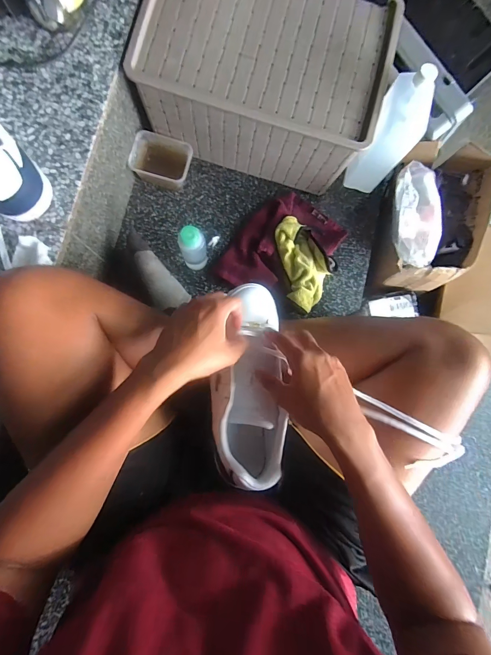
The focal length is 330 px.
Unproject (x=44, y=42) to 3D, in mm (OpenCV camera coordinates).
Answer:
(-293, -416, 477)

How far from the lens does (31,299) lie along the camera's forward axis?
1.142 ft

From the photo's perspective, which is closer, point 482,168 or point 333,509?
point 333,509

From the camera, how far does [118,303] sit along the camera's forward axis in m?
0.42

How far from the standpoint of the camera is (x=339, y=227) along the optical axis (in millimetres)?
682

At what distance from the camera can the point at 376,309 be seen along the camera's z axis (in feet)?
2.46

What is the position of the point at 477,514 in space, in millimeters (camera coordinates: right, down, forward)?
(572, 462, 807)

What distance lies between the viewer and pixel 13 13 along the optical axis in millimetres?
459

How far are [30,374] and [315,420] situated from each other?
12.37 inches

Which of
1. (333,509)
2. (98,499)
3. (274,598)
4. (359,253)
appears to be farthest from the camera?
(359,253)

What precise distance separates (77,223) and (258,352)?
1.064 feet

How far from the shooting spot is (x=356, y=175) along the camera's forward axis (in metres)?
0.64

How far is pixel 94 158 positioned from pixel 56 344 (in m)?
0.29

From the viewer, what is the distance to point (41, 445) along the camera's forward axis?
37.4 cm

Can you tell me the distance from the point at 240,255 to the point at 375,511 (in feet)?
1.53

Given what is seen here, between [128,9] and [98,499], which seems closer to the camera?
[98,499]

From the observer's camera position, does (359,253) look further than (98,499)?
Yes

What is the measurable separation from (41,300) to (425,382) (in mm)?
485

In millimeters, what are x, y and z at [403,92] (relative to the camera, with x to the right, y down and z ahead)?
(246, -366, 509)

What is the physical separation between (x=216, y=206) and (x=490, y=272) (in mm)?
716

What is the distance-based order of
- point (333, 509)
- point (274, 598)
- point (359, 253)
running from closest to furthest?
1. point (274, 598)
2. point (333, 509)
3. point (359, 253)

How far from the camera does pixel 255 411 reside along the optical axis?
1.478 ft

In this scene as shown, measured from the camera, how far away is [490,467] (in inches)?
32.27
